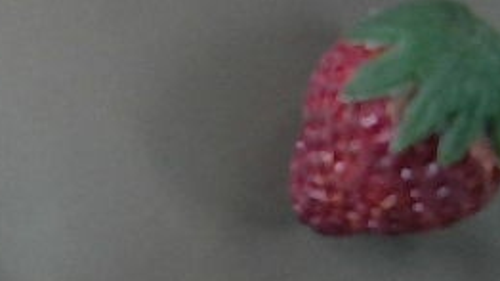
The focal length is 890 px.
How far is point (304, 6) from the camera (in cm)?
14.5
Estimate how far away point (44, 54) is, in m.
0.142
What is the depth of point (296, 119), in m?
0.148
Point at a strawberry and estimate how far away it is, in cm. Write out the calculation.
Position in the image: (418, 108)
Opposite edges: (412, 2), (412, 230)
Size in the image = 230 - 2 = 228 px
Actual size ≈ 3.2 cm
Depth = focal length * actual size / size in the image = 890 * 3.2 / 228 = 12.5 cm
